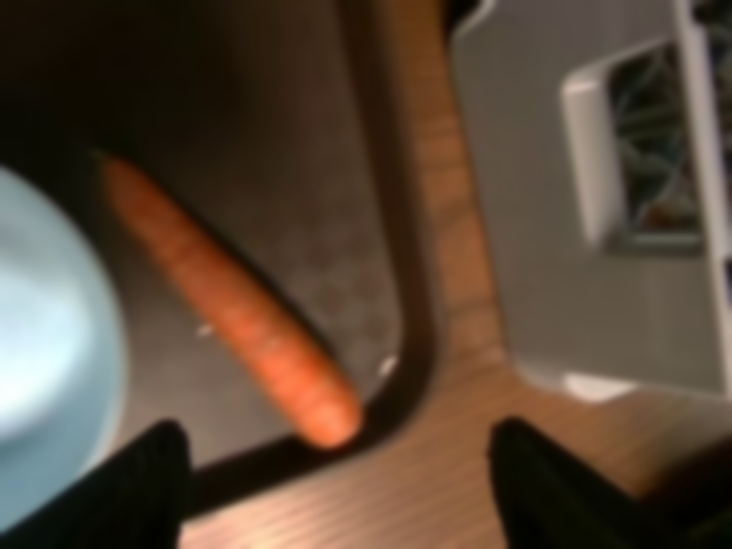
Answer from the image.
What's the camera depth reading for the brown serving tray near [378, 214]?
21.6 cm
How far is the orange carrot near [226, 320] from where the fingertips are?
8.9 cm
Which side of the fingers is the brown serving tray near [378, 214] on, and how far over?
1.9 cm to the right
